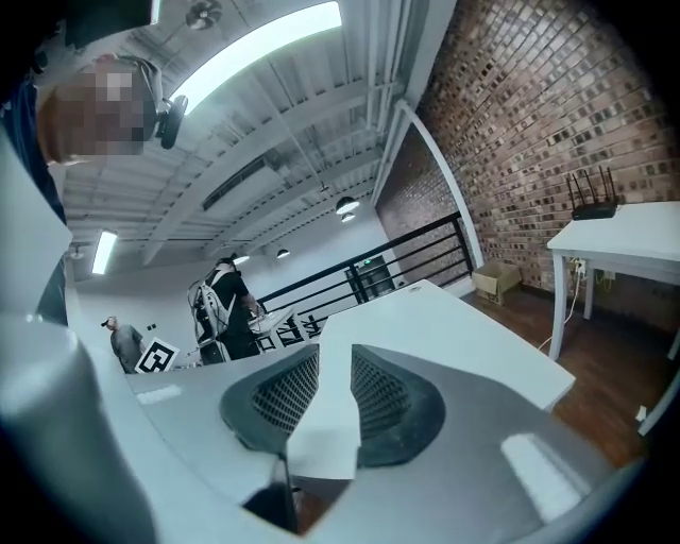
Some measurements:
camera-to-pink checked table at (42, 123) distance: Pink checked table not visible
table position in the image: (447, 329)
